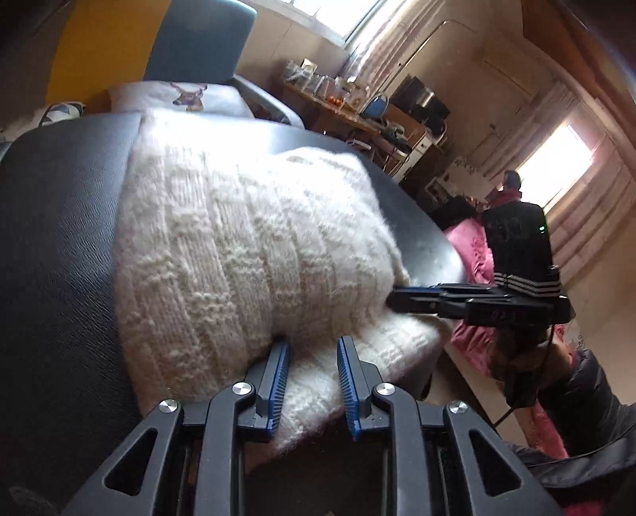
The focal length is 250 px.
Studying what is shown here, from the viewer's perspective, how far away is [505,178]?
5.487 ft

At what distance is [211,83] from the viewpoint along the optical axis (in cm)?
68.3

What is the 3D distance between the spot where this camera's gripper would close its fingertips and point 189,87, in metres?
0.889

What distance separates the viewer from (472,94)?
67.89 inches

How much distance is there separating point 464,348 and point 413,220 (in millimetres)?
757

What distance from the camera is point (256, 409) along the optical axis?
7.2cm

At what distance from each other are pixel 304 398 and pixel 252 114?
93.2 centimetres

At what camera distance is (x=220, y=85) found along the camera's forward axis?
0.683m

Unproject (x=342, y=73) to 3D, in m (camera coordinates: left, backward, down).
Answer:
(-0.207, -1.257, -1.405)

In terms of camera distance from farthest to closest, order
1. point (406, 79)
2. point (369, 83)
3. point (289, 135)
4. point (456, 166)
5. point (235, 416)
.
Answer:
point (456, 166)
point (406, 79)
point (369, 83)
point (289, 135)
point (235, 416)

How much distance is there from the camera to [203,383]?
0.083 meters

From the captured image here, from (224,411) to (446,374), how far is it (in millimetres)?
1419

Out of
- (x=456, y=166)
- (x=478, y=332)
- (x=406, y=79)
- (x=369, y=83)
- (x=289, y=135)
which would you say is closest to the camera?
(x=289, y=135)

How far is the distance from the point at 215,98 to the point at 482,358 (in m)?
1.490

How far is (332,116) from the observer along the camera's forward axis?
1.070m

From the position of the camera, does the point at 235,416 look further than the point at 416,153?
No

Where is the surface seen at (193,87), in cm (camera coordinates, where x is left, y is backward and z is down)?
(40.0, -56.3, -63.0)

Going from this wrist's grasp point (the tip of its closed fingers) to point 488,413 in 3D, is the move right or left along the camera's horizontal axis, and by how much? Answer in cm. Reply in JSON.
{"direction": "right", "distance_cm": 95.4}

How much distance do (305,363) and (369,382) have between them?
0.042 m

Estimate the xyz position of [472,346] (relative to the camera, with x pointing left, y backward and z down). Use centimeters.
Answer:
(-71.8, -89.7, 31.6)

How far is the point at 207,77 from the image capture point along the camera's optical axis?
651 millimetres

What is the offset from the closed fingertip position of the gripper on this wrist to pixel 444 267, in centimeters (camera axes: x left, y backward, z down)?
(-28.7, -35.0, -5.4)

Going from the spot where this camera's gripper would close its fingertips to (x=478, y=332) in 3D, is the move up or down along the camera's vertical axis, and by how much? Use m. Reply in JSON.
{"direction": "down", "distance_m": 0.213}

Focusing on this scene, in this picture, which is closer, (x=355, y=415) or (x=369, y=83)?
(x=355, y=415)

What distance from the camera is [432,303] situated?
170 mm

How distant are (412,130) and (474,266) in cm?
154.5

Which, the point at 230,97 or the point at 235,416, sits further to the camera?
the point at 230,97
